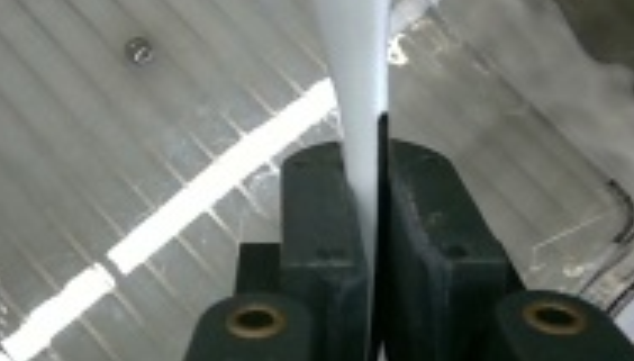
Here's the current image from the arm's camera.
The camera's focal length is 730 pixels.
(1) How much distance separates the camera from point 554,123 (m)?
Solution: I'd estimate 0.211 m.
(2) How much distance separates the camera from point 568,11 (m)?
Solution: I'd estimate 0.180 m.
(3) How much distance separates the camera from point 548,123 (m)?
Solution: I'd estimate 0.211 m.
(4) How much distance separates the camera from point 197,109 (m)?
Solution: I'd estimate 0.199 m.
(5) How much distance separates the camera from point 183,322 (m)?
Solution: I'd estimate 0.182 m.
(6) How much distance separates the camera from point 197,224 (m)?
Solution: I'd estimate 0.190 m.
